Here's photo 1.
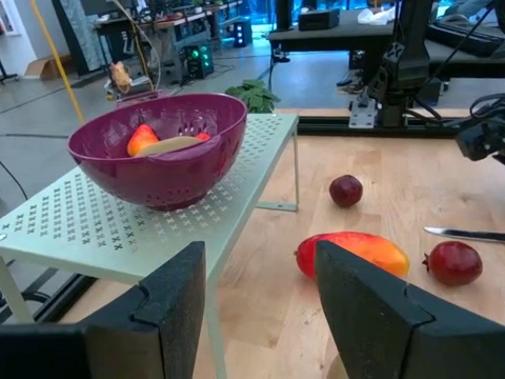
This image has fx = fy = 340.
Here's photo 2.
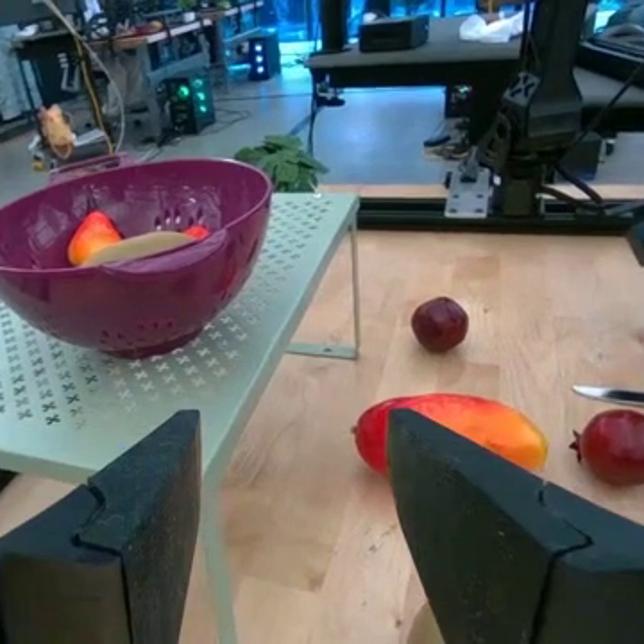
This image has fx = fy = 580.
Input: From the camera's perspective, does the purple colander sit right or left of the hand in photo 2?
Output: left
